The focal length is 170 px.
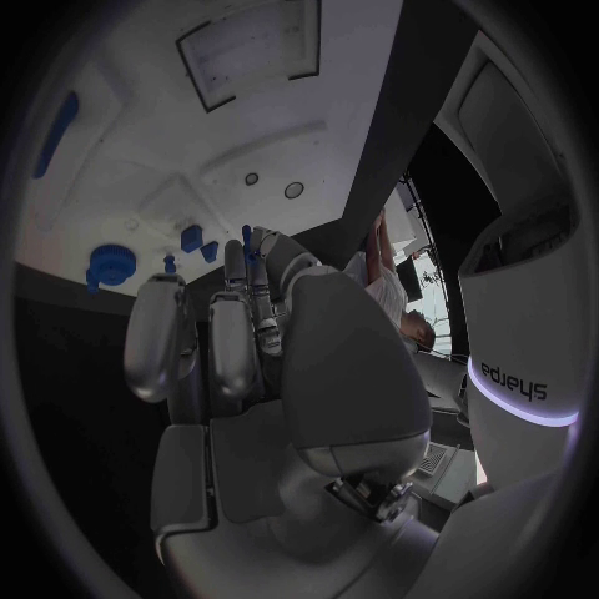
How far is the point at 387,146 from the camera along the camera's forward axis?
14.8cm

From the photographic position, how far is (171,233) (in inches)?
5.94

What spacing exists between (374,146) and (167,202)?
8.55 inches

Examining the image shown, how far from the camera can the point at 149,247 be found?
0.150 meters

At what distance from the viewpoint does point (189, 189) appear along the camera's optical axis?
0.118 m

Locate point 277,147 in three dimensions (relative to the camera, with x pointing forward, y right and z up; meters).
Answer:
(0.116, -0.014, 0.099)

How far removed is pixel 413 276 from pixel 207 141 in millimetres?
1835

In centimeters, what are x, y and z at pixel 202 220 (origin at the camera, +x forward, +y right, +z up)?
(15.6, -9.8, 6.7)

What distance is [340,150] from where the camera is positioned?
5.54 inches

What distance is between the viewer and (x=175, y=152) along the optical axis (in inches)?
3.40

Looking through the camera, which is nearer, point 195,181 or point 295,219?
point 195,181

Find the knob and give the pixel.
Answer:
(109, 266)

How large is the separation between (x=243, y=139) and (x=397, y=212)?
6.244ft

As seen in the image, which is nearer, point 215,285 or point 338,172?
point 338,172

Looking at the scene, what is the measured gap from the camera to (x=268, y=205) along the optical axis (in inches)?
6.99

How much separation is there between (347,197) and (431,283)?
153.85 inches

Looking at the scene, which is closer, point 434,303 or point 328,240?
point 328,240

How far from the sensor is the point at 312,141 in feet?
0.397
